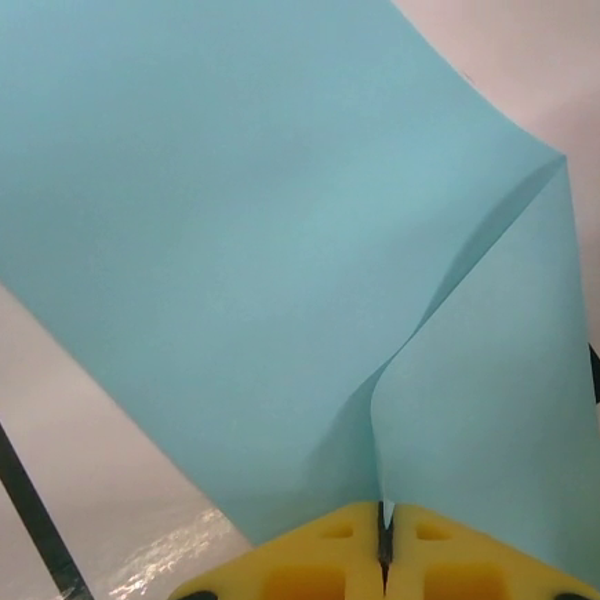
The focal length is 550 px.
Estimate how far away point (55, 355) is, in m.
0.095
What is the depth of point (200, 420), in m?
0.096
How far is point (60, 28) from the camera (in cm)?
10.7
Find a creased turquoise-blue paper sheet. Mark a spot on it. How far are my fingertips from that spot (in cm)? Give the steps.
Where the fingertips would meet: pixel (386, 532), depth ≈ 9.4 cm
Creased turquoise-blue paper sheet: pixel (290, 240), depth ≈ 10.5 cm
Ahead = object depth − fingertip depth = 10.5 − 9.4 = 1.1 cm
Right of the fingertips ≈ -1.8 cm
Down from the fingertips ≈ -5.2 cm
Distance = √(ahead² + right² + down²) = √(1.1² + (-1.8)² + (-5.2)²) = 5.6 cm
